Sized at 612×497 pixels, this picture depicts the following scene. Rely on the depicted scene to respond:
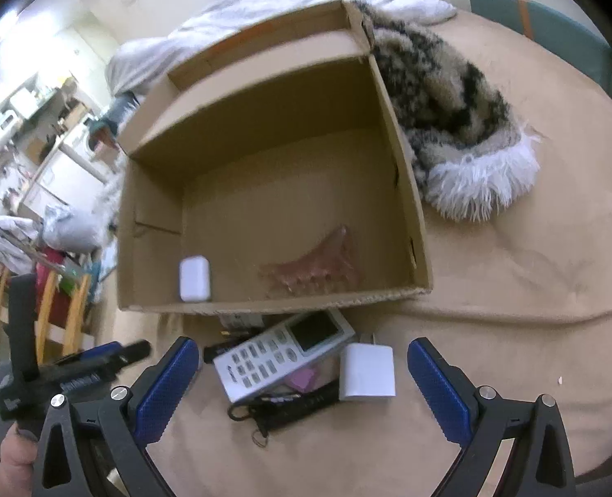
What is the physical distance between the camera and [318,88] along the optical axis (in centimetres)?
18.7

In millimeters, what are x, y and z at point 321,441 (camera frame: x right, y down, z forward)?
(14, 160, 164)

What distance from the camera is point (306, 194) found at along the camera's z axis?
0.259 meters

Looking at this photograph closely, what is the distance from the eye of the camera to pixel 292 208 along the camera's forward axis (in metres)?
0.262

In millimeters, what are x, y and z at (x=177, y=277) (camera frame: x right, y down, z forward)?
(-164, 35, 291)

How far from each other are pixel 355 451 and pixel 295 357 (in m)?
0.098

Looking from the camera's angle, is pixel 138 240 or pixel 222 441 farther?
pixel 138 240

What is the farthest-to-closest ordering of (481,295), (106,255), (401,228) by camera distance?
(106,255) → (401,228) → (481,295)

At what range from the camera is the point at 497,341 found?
155 millimetres

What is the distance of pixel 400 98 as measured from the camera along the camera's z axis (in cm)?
23.1

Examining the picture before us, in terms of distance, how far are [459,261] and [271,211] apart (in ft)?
0.644

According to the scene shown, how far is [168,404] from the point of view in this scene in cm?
6.9

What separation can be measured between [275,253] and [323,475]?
220mm

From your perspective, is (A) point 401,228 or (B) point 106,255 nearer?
(A) point 401,228

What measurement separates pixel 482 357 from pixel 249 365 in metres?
0.195

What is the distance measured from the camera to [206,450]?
18.4cm

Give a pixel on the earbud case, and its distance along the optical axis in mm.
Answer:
(194, 278), 270 mm

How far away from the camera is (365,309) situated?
211 mm
